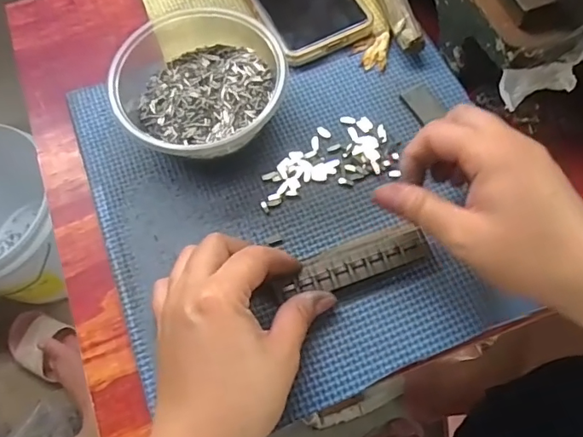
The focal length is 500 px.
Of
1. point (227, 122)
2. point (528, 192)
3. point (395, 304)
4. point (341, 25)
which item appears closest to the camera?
point (528, 192)

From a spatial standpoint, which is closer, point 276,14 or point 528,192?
point 528,192

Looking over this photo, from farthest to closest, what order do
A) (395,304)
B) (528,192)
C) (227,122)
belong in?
(227,122) → (395,304) → (528,192)

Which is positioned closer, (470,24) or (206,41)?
(470,24)

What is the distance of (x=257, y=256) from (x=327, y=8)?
0.223m

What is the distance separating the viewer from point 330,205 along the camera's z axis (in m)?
0.338

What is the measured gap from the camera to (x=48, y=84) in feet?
1.319

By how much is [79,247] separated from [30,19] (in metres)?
0.225

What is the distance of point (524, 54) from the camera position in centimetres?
30.6

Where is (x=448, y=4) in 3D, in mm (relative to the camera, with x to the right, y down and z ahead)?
(109, -148, 352)

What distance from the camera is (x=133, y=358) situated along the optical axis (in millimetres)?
307

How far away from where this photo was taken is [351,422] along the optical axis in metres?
0.999

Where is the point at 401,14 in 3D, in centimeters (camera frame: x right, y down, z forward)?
(8.1, -15.1, 37.4)

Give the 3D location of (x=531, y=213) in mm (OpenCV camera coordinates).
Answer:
(111, -2, 234)

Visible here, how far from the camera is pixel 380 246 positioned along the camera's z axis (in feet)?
1.024

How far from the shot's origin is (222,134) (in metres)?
0.340

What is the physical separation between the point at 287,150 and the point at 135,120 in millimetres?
106

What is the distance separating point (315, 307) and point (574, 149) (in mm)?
213

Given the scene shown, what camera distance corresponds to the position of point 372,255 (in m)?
0.311

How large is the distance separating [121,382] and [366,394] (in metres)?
0.805

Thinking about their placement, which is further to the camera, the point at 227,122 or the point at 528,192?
the point at 227,122

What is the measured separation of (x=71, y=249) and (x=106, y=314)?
2.16 inches

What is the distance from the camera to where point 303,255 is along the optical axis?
32.4 centimetres
